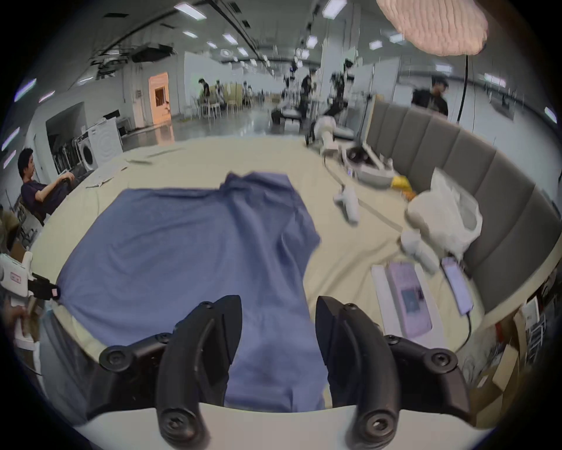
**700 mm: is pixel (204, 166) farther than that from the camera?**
No.

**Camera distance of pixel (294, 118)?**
3223 mm.

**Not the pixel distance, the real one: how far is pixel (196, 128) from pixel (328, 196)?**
4279 mm.

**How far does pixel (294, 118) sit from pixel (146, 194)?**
3696 mm.

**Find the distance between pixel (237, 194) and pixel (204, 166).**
283 mm.

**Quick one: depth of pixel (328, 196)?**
458 mm.

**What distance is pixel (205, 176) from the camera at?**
503 mm.

